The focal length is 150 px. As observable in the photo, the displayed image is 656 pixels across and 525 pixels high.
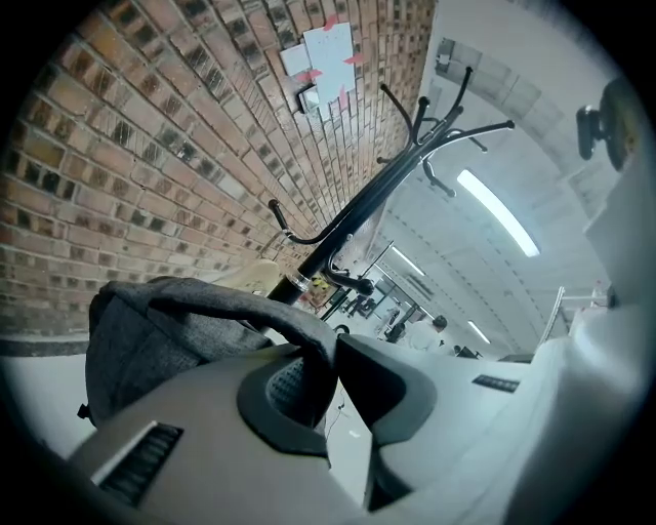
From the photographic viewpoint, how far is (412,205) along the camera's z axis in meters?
2.483

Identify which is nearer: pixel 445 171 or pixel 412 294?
pixel 445 171

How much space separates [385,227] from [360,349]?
13.623 feet

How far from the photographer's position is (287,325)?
85 mm

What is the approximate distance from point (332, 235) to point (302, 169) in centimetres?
55.2

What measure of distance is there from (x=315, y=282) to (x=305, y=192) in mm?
1186

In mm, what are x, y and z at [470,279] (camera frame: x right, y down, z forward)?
(3059, 382, 2627)

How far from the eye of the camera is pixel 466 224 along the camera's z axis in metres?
1.793

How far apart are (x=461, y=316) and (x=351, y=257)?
13.486 ft

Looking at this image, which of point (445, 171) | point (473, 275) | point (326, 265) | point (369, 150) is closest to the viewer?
point (326, 265)

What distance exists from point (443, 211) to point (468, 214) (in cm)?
41.9

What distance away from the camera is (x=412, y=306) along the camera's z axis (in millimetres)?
4134

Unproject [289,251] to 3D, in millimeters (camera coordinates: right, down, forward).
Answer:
(-298, -76, 1155)

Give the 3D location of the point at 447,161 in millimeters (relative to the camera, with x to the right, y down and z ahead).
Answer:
(1361, -1152, 1330)

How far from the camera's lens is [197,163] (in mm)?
313

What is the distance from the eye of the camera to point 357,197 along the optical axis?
28.2 centimetres

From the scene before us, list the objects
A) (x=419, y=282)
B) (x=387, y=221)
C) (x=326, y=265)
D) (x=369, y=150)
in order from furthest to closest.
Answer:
(x=419, y=282) > (x=387, y=221) > (x=369, y=150) > (x=326, y=265)

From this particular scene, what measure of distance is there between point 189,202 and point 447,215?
2.856 meters

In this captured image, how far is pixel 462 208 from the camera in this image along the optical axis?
5.468 feet

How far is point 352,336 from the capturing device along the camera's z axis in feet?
0.322

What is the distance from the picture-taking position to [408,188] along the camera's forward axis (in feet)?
7.238

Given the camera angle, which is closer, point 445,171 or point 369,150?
point 369,150
